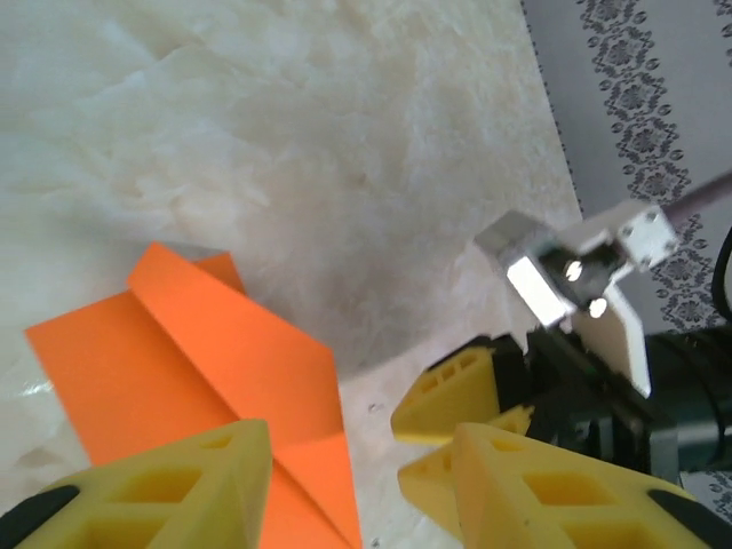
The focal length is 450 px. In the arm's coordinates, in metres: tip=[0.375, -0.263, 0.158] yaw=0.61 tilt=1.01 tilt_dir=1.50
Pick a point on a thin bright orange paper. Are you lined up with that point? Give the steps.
Thin bright orange paper: pixel (116, 368)
Going straight down, the gripper lands at: (127, 416)
Error right in the image ≈ -0.007 m
Error up in the image ≈ 0.020 m
Image right, in the arm's axes = (cos(yaw), sin(yaw)) = (cos(0.61), sin(0.61)) = (0.820, 0.573)
Image up, in the arm's axes = (-sin(yaw), cos(yaw)) = (-0.573, 0.820)
Move = error right * image right + error up * image up = -0.007 * (0.820, 0.573) + 0.020 * (-0.573, 0.820) = (-0.017, 0.012) m
New position = tip + move = (0.375, -0.263) + (-0.017, 0.012) = (0.358, -0.251) m
Distance to move = sqrt((-0.017)^2 + 0.012^2) = 0.021 m
Lined up (within 0.02 m)? 0.021 >= 0.02, so no
